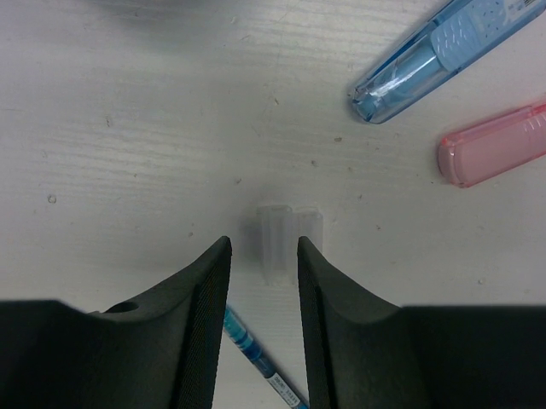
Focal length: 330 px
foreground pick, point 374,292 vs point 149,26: point 149,26
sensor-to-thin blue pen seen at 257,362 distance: 18.9 centimeters
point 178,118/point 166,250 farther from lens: point 166,250
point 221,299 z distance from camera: 12.7 centimeters
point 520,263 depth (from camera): 18.9 centimeters
